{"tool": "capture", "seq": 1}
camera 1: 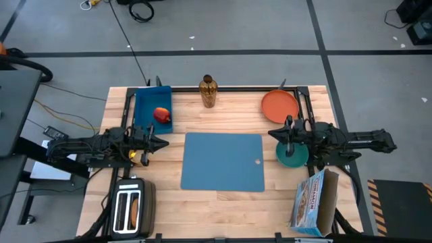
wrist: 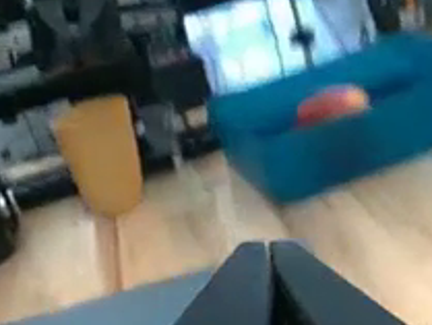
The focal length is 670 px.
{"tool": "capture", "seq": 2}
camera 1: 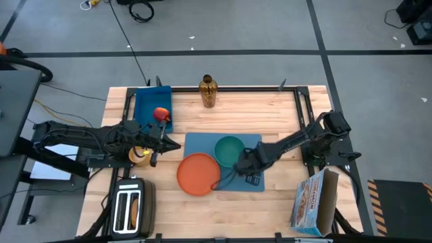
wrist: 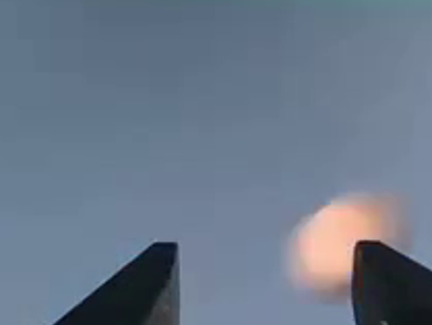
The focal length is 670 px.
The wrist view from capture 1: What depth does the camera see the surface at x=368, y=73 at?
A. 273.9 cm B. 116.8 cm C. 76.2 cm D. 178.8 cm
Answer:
C
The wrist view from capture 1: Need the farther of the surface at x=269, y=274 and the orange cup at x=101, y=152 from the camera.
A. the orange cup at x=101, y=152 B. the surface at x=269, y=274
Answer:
A
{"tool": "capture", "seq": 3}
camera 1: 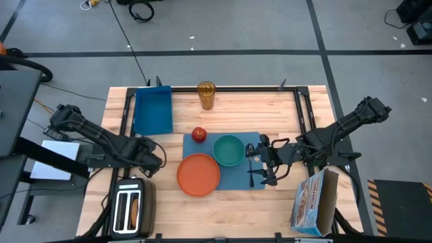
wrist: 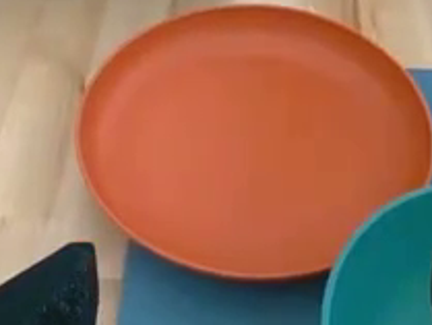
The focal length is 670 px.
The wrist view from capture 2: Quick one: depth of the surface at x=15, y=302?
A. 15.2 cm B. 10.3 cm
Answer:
A
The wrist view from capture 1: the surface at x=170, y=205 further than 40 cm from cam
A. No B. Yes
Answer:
B
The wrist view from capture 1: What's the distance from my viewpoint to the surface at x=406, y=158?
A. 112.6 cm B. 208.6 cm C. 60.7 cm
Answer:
C
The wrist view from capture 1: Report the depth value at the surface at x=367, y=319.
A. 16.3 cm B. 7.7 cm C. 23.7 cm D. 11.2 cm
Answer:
B
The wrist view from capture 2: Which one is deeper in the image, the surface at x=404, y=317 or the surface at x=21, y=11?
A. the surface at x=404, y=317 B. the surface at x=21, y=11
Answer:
B
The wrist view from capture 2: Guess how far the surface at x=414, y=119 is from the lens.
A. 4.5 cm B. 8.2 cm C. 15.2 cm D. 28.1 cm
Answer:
C
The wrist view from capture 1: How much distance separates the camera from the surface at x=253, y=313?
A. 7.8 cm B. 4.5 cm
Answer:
A
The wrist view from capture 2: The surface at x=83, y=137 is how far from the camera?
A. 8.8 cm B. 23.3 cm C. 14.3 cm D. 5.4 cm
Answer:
C
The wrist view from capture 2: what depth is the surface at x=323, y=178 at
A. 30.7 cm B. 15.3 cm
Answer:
B
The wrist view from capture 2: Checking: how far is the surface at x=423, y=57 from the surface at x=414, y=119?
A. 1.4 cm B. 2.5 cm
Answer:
A
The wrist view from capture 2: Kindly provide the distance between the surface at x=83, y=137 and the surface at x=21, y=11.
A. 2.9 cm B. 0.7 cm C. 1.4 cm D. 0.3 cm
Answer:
A
